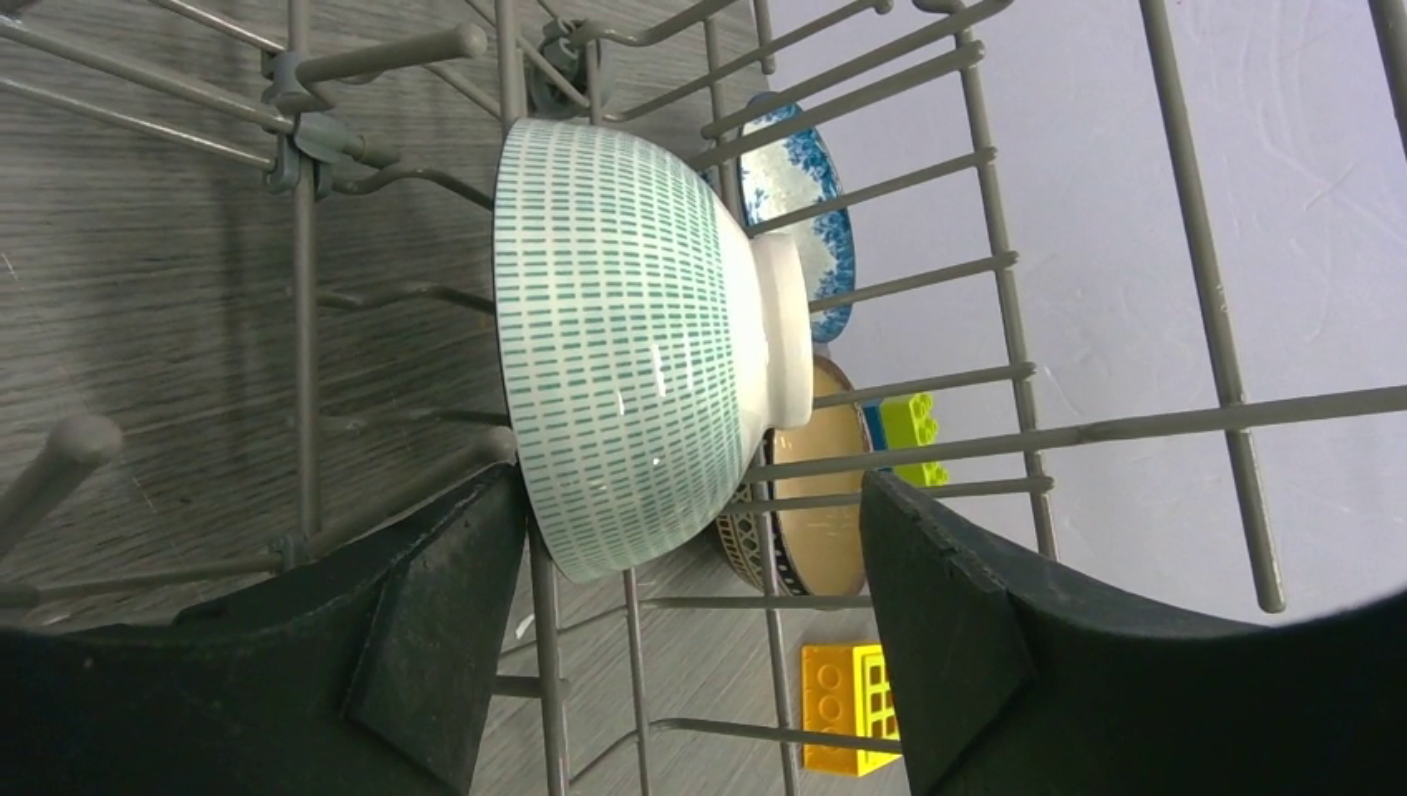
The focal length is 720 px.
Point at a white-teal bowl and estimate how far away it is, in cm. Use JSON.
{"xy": [652, 305], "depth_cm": 13.4}
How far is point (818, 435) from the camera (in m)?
0.357
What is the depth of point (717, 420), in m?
0.144
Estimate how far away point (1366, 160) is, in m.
0.355
